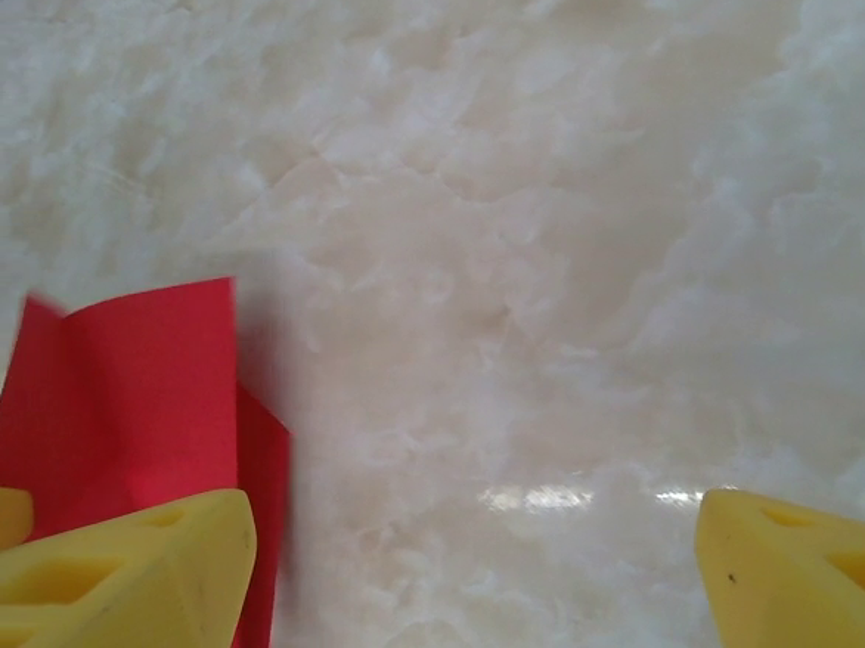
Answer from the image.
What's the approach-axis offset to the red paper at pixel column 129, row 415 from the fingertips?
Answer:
Looks like 11.4 centimetres.
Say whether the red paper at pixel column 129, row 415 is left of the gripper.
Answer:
Yep.
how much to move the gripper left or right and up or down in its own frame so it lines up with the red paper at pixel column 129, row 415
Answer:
It's 13.4 centimetres to the left and 6.5 centimetres down.
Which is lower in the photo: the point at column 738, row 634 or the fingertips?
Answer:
In the photo, the point at column 738, row 634 appears lower than the fingertips.
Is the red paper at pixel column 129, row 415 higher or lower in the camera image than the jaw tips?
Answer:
In the camera image, the red paper at pixel column 129, row 415 appears higher than the jaw tips.
